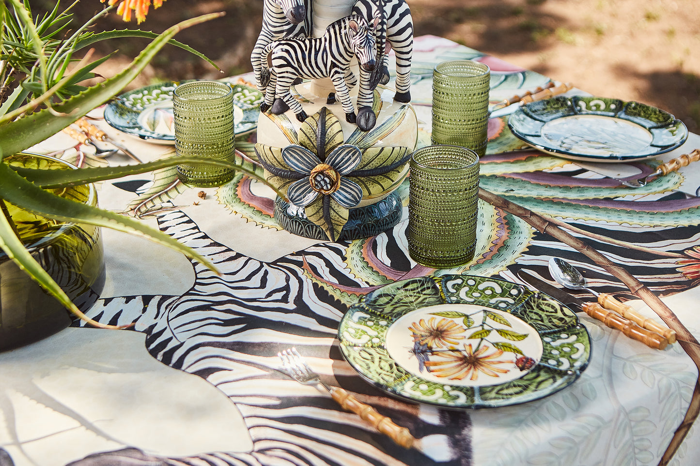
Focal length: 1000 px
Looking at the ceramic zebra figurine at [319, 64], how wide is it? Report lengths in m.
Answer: 0.161 metres
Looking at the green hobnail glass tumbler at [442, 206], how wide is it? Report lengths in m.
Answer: 0.082 metres
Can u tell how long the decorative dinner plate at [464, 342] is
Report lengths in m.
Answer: 0.265 metres
